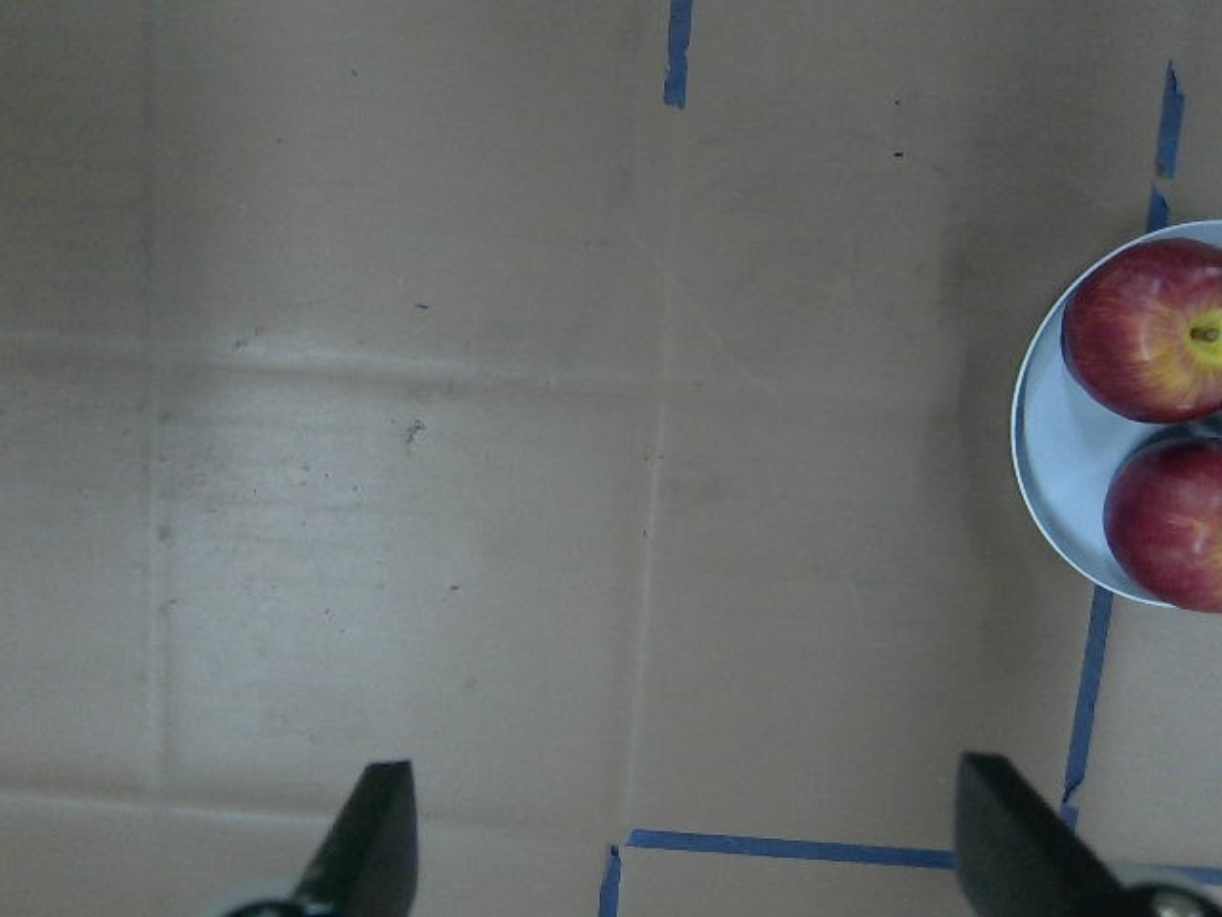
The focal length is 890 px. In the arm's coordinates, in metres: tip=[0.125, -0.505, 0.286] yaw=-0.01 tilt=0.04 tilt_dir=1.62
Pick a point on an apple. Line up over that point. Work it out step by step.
Apple: pixel (1142, 316)
Going straight down, the gripper lands at: (645, 538)
Offset right in the image ≈ 0.204 m
Offset up in the image ≈ 0.099 m
Image right, in the arm's axes = (cos(yaw), sin(yaw)) = (cos(-0.01), sin(-0.01)) = (1.000, -0.010)
Image up, in the arm's axes = (-sin(yaw), cos(yaw)) = (0.010, 1.000)
Move = offset right × image right + offset up × image up = 0.204 × (1.000, -0.010) + 0.099 × (0.010, 1.000) = (0.205, 0.097) m
New position = tip + move = (0.125, -0.505) + (0.205, 0.097) = (0.330, -0.408) m
Distance to move = √(0.205² + 0.097²) = 0.227 m
Lined up to begin with (within 0.02 m)? 0.227 ≥ 0.02, so no
